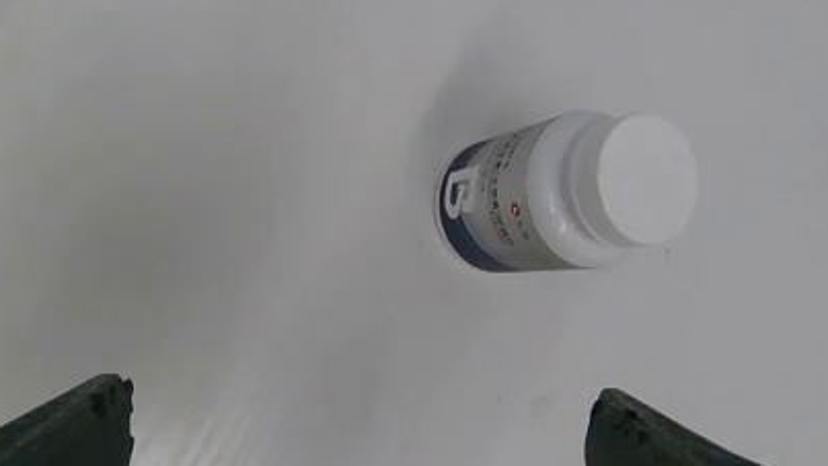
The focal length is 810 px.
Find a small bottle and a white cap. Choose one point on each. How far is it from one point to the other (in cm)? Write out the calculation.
Small bottle: at (582, 187), depth ≈ 23.1 cm
White cap: at (633, 171), depth ≈ 23.0 cm
Gap across the image ≈ 1.5 cm
Depth gap = 23.1 − 23.0 = 0.1 cm
Distance = √(gap across the image² + depth gap²) = √(1.5² + 0.1²) = 1.5 cm
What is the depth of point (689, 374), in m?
0.353
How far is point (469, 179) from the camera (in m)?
0.278
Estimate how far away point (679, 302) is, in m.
0.350
